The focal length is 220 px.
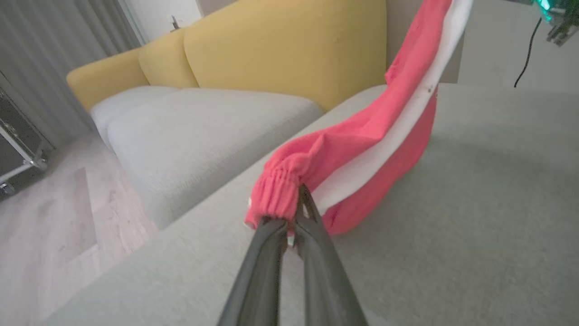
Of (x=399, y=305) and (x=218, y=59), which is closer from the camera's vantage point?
(x=399, y=305)

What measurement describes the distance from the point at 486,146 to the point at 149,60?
2.253 m

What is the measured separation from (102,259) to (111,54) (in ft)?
9.307

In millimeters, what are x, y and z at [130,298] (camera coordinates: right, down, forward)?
(-168, 132, 226)

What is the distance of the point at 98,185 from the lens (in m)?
1.332

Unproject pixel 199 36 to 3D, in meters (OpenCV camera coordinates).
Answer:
(-0.465, -0.706, 1.120)

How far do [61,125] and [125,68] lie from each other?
120.9cm

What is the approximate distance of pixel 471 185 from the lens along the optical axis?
9.27 inches

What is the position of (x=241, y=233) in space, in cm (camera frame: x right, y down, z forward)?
(-5.6, 7.0, 25.7)

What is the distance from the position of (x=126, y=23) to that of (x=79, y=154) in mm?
1765

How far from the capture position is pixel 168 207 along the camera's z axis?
0.485 m

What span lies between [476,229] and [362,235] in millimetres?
101

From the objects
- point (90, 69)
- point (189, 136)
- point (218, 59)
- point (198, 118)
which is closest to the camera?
point (189, 136)

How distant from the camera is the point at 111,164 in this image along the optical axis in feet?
5.083

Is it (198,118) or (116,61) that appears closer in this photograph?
(198,118)

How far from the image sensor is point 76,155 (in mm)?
1957

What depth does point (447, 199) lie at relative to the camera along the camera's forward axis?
22.7cm

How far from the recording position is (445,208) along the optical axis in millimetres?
219

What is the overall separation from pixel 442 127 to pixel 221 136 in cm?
48.0

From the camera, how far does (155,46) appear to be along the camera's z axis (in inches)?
61.96

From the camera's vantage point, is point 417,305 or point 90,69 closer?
point 417,305

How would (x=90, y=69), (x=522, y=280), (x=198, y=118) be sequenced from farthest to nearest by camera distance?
(x=90, y=69), (x=198, y=118), (x=522, y=280)

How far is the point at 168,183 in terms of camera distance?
491mm
